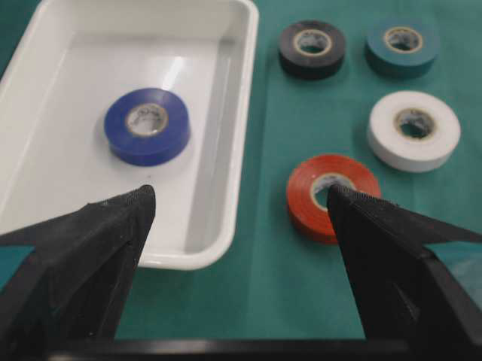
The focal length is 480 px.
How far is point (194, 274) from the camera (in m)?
0.368
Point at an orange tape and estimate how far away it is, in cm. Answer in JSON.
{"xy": [321, 171], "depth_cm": 39.2}
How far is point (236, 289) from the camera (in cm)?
36.0
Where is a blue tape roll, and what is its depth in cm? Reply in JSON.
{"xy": [146, 124], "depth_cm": 42.8}
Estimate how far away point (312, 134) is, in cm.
43.5
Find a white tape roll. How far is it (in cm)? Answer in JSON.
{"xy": [414, 128], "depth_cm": 43.5}
